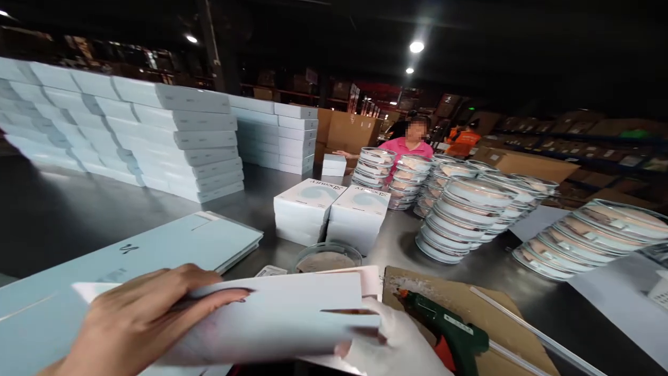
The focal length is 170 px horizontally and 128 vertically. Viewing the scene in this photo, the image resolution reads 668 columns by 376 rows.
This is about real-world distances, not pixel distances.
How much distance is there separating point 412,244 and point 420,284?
0.630ft

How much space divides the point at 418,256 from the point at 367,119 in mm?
1833

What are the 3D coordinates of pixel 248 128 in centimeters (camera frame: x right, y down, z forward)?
(-45.1, -42.4, 99.2)

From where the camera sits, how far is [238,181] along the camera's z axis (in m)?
0.808

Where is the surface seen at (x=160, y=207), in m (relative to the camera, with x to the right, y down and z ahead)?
(-0.709, 0.110, 0.807)

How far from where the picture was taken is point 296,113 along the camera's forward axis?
843 mm

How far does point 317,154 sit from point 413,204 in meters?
1.859

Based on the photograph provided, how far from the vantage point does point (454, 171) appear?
579 mm

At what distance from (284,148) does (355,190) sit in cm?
67.2

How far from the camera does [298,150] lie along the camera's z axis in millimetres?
982

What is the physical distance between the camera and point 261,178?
4.192 ft

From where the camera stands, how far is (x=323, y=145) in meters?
2.357

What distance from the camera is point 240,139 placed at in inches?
42.45

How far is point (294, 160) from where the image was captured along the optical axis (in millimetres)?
1044

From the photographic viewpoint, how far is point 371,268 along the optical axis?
172 mm

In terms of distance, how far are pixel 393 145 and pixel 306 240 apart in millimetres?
1180

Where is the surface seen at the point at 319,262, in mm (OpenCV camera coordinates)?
(-31, 236, 406)

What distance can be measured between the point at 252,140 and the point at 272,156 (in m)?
0.146
